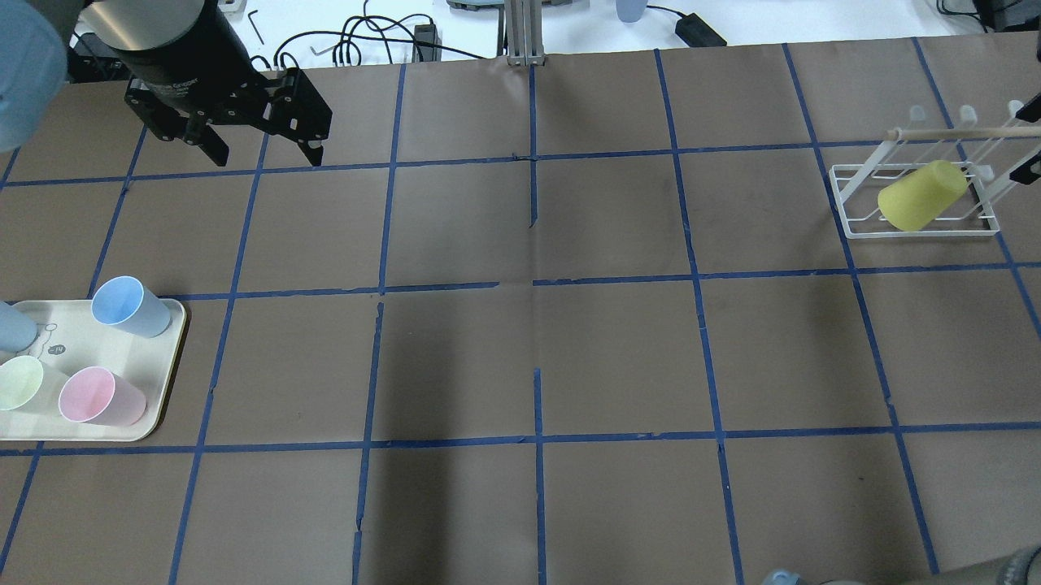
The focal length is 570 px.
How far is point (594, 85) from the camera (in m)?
1.040
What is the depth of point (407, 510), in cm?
75.6
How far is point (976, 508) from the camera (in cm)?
72.2
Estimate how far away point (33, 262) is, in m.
0.952
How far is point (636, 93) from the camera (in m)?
1.030
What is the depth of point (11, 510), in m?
0.781
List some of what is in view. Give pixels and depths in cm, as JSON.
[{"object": "blue cup on desk", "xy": [628, 10], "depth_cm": 118.4}, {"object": "black allen key", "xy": [250, 14], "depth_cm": 129.1}, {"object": "black power adapter", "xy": [690, 28], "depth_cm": 117.2}]
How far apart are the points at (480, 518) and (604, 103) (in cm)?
72.7
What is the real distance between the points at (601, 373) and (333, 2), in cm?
105.6
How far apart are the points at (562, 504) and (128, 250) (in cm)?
81.7
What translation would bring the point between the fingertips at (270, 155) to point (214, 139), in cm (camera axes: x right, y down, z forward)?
-4.4, -1.1, -1.7
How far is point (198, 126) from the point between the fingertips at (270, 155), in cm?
7.5
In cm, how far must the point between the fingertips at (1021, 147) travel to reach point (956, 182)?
12.1
